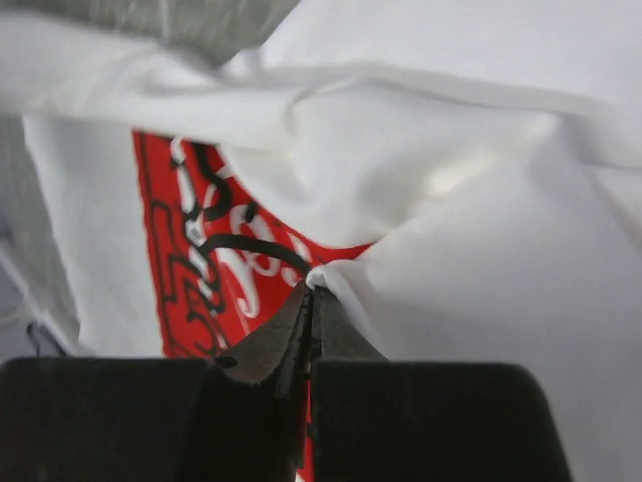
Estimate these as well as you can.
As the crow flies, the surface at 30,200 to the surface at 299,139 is 48.4 centimeters.
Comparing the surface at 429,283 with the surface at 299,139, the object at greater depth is the surface at 299,139.
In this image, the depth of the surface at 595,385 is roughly 13.4 centimeters.
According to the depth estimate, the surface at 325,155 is 17.1 centimeters from the camera.
